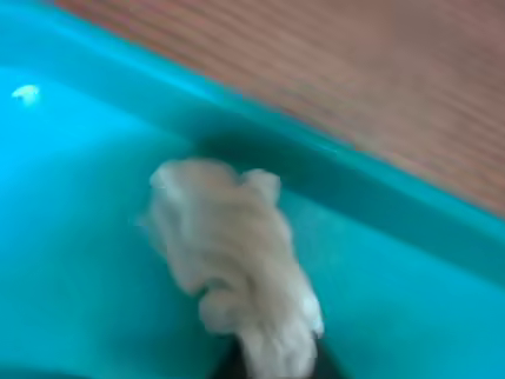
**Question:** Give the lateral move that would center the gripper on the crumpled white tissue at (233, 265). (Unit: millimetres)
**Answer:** Left 11 mm.

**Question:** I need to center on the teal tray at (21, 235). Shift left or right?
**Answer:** Left.

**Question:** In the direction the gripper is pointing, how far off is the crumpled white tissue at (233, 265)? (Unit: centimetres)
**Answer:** 1.2 cm.

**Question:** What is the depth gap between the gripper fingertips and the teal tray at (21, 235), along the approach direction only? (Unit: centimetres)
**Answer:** 2.6 cm.

